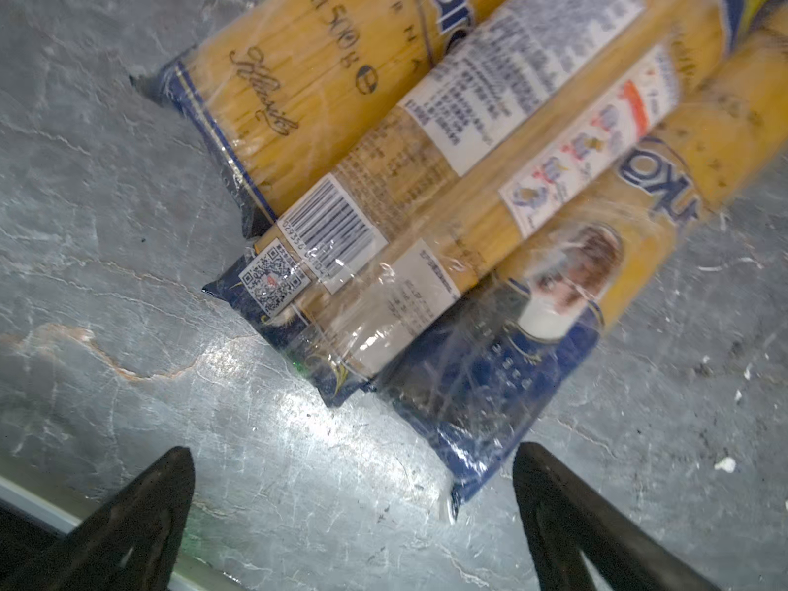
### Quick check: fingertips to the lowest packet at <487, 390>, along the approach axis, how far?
4.1 cm

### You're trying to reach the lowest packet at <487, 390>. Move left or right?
Right

